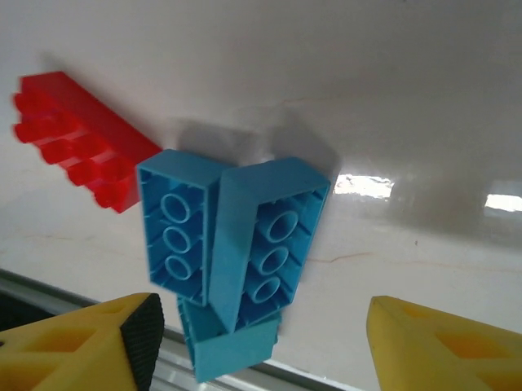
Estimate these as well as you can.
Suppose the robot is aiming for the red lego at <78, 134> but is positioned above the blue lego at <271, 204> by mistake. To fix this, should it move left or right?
Left.

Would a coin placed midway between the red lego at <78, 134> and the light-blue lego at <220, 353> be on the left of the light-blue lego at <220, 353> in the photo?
Yes.

